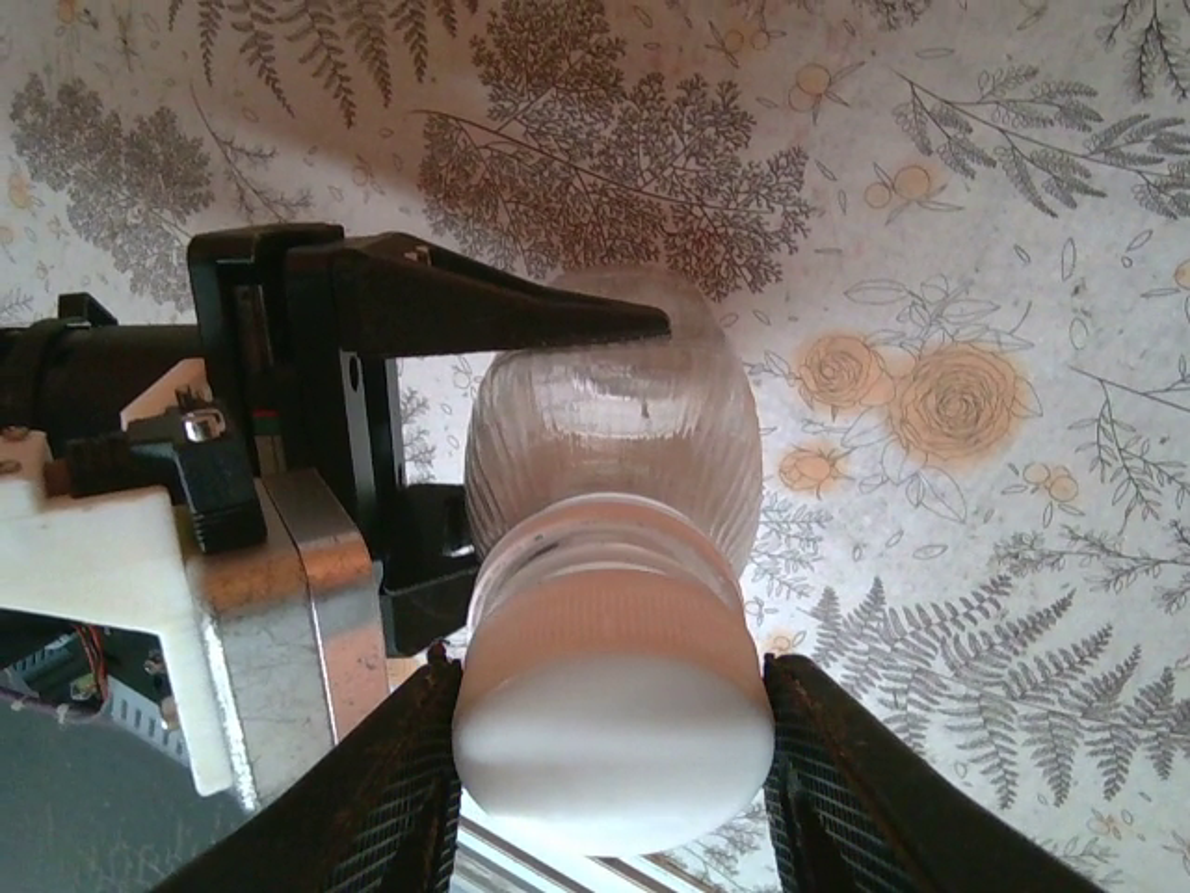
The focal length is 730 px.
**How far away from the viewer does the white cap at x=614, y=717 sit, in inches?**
3.3 in

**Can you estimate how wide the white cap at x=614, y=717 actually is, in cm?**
3.7 cm

